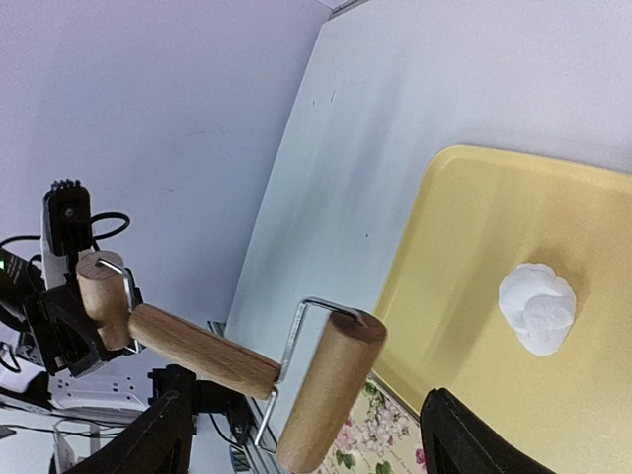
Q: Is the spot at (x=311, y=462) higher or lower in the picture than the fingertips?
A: Lower.
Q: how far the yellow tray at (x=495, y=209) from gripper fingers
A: 8.6 in.
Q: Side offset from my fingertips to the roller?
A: 0.6 in right.
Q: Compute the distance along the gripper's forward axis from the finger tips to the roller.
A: 1.7 in.
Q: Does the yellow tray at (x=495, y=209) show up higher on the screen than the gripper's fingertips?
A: Yes.
